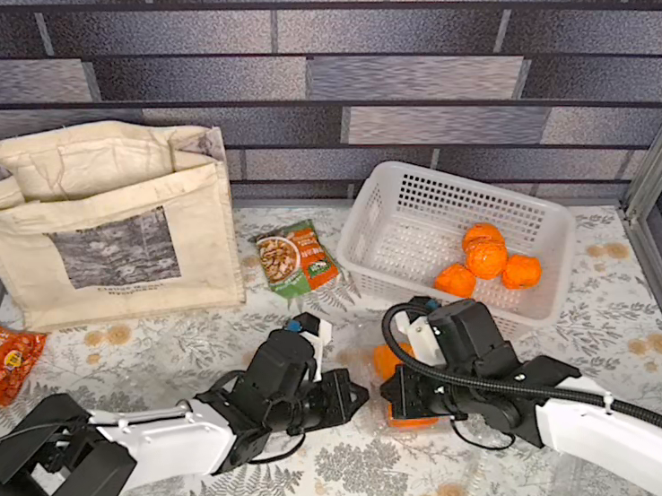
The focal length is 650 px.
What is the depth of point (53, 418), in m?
0.505
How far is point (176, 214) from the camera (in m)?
0.928
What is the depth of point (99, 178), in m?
0.994
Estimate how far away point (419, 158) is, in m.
1.216
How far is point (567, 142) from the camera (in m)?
1.180
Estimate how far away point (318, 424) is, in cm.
81.0
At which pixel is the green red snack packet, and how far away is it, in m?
(294, 259), 1.125 m
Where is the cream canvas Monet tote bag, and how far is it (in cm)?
(84, 222), 87.1 cm
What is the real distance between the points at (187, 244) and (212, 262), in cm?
5.7
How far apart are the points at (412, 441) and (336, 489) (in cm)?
13.2
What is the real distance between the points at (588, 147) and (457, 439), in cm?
69.4
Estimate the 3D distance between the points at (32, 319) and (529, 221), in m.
0.852
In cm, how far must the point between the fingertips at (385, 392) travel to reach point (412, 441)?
11.6
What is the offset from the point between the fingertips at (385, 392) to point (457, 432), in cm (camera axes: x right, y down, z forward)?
6.9, 2.5, -11.4
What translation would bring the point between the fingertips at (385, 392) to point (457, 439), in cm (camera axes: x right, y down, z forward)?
6.7, 3.1, -11.9
